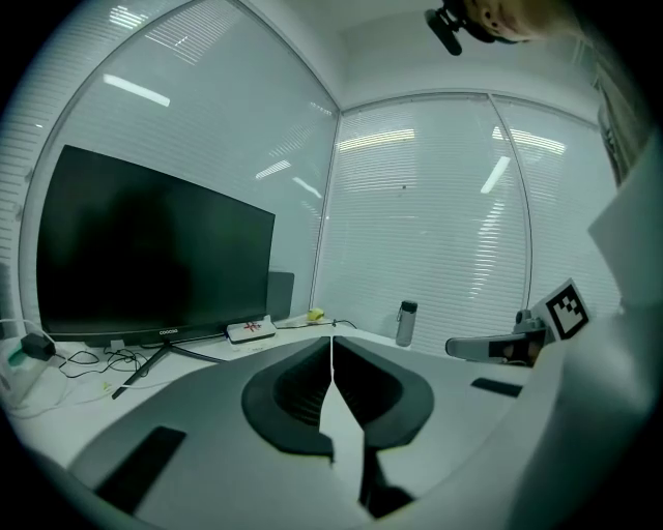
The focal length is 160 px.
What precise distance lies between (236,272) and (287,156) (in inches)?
24.92

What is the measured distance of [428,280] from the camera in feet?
2.263

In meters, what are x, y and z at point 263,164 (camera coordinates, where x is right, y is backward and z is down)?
(-0.294, -0.587, -0.434)

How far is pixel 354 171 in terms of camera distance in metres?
0.930

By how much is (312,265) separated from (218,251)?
631 mm

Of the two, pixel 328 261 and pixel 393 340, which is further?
pixel 328 261

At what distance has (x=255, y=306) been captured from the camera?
482 millimetres

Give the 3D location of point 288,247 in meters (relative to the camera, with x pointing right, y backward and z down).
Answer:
(-0.217, -0.782, -0.078)

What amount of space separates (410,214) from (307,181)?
603 millimetres

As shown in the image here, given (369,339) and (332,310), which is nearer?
(369,339)

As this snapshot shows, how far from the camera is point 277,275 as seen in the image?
2.202ft

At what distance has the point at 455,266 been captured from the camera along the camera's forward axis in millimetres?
629

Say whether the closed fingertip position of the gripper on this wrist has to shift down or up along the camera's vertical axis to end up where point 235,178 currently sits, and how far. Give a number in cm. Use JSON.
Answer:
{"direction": "up", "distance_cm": 37.5}

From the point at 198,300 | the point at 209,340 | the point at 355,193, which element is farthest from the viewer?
the point at 355,193

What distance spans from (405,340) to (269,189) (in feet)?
2.966

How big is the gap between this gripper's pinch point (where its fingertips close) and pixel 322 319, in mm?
794

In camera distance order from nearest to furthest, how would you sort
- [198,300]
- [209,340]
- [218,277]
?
[198,300]
[218,277]
[209,340]

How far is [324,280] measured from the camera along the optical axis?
38.56 inches

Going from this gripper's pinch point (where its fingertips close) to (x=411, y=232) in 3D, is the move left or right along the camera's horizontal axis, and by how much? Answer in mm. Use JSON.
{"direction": "right", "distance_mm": 407}

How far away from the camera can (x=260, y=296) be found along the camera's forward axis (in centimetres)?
49.9

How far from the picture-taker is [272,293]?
662mm

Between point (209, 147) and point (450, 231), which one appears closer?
point (209, 147)

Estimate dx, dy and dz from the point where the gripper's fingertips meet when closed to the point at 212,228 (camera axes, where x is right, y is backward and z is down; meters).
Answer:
(-0.312, -0.233, -0.143)

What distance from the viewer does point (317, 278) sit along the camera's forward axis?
994 mm

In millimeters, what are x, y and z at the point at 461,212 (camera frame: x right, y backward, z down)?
(644, -621, -249)

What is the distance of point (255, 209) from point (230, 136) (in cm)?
34.6

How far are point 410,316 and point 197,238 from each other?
2.601 feet
